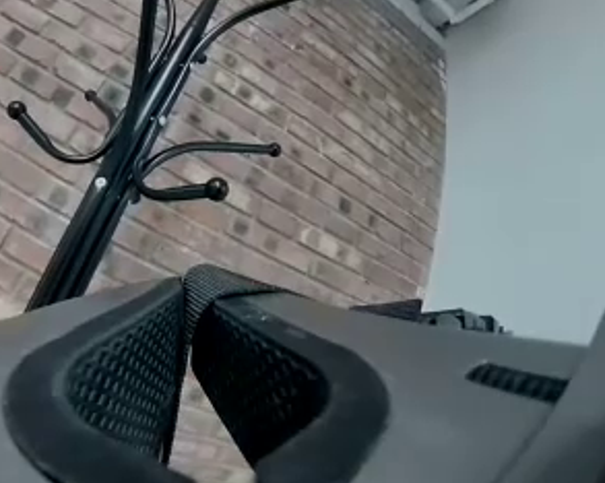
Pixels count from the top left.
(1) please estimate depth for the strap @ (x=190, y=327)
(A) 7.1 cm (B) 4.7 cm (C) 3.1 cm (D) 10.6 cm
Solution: D
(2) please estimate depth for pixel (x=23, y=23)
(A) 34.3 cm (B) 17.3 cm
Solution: A
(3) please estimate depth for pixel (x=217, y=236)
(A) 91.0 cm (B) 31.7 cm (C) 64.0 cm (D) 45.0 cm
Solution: C
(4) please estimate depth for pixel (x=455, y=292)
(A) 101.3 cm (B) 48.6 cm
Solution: A
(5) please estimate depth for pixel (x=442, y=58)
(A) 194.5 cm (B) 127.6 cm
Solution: B
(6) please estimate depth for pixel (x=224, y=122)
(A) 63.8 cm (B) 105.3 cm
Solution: A
